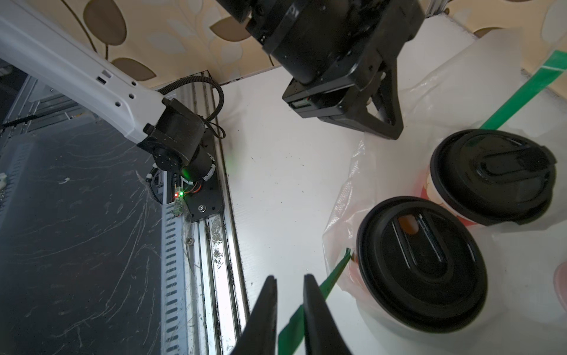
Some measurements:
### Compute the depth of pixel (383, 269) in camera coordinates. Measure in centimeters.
14

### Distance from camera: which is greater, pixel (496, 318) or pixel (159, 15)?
pixel (159, 15)

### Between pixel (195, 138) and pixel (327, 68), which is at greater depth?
pixel (195, 138)

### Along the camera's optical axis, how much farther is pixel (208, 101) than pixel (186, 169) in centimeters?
15

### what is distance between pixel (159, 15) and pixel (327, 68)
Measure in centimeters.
52

